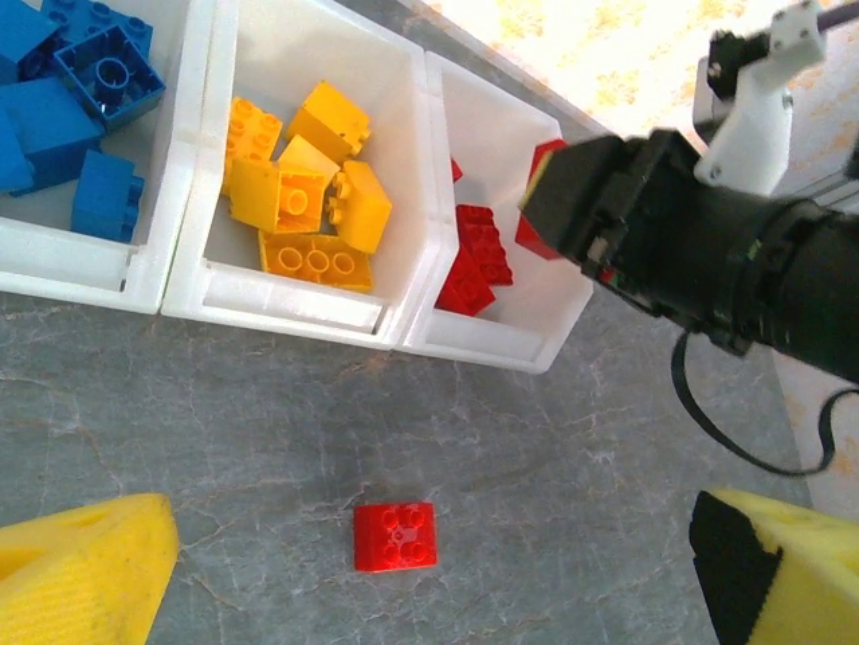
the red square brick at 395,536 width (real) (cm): 4
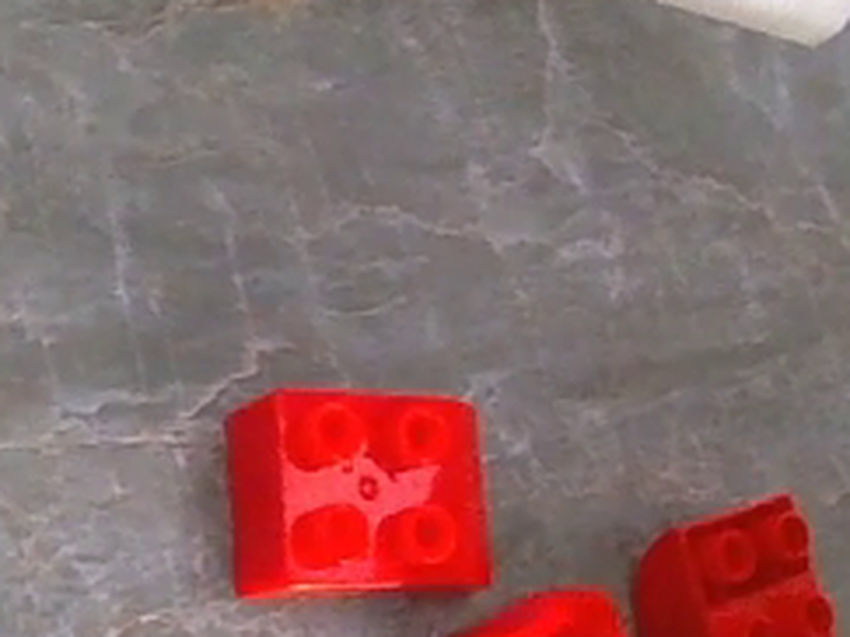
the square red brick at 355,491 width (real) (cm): 4
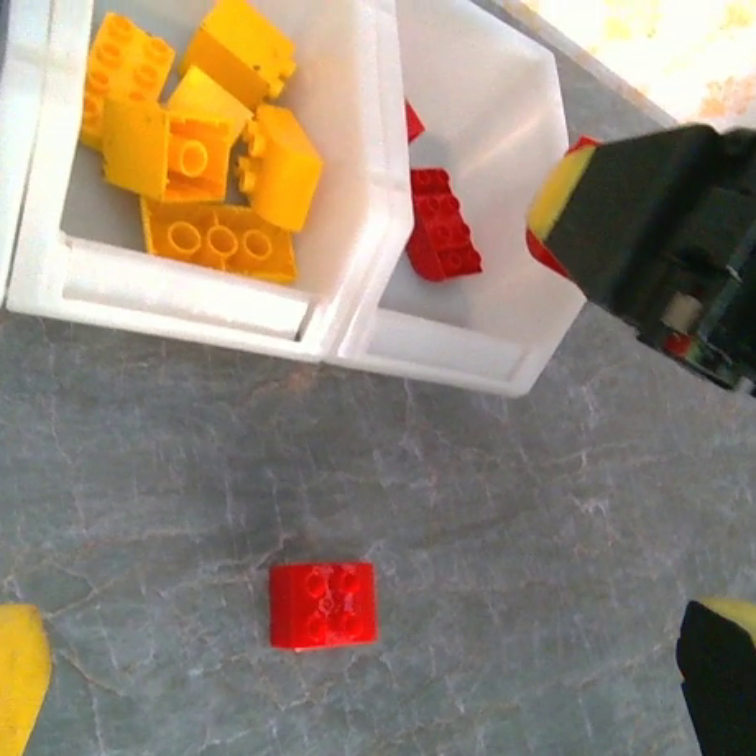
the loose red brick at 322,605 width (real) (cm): 4
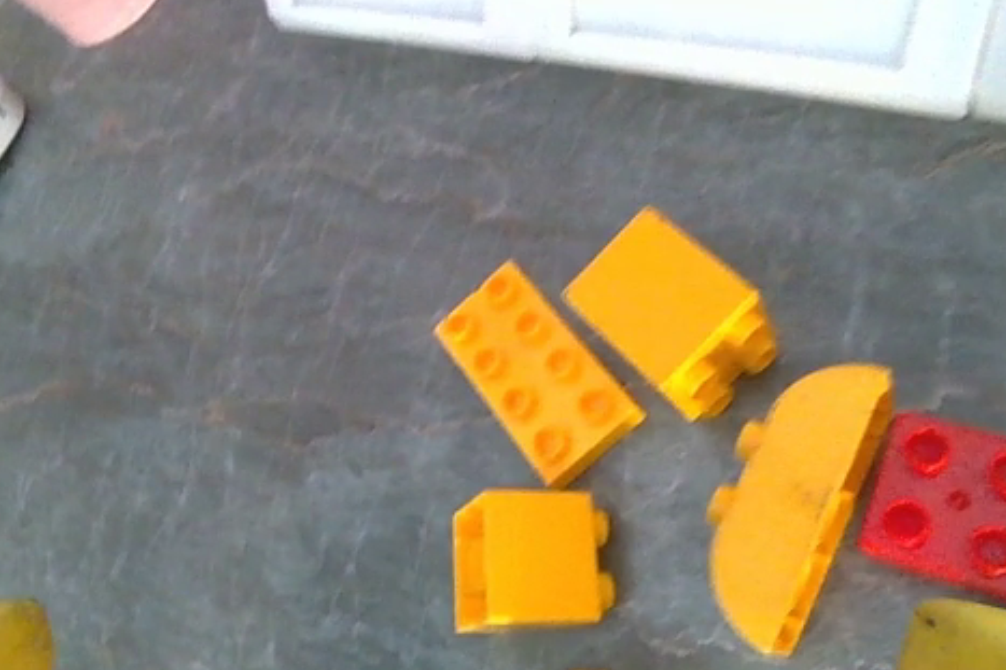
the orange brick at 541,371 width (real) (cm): 3
